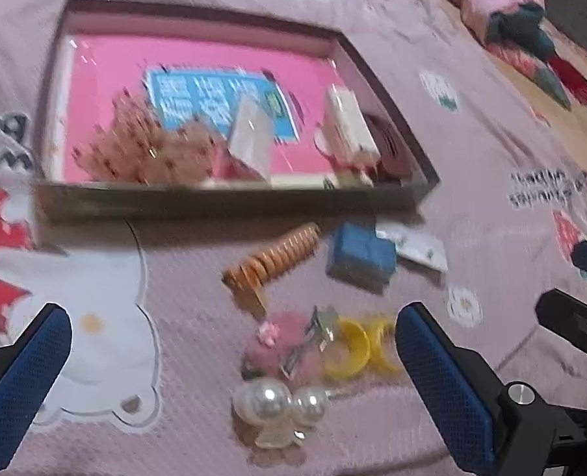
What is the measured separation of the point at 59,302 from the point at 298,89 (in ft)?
0.962

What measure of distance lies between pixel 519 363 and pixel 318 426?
0.189 metres

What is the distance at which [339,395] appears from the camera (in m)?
0.217

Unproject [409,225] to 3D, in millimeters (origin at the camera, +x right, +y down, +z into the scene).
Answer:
(99, -9, 329)

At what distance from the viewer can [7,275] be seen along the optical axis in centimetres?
17.5

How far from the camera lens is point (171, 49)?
336 millimetres

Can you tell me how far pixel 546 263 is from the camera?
372 millimetres

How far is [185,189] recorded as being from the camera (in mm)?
214

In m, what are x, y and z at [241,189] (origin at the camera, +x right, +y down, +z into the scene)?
(-0.030, -0.028, 0.232)

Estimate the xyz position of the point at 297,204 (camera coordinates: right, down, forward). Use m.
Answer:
(0.003, -0.023, 0.267)

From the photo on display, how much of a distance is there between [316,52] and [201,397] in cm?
38.2

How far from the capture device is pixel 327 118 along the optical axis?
333 mm

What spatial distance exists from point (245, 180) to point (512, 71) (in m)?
0.834

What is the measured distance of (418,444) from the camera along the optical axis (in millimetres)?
215

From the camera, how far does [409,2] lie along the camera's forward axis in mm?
706

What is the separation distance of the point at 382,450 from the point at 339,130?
239mm

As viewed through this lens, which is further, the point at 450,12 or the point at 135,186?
the point at 450,12

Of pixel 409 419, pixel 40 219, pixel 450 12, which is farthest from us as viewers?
pixel 450 12

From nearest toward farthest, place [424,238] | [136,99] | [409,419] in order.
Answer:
[409,419]
[136,99]
[424,238]

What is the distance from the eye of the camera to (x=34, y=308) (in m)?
0.173

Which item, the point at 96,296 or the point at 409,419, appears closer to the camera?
the point at 96,296

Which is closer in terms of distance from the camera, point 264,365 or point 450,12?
point 264,365

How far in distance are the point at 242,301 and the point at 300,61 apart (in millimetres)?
294
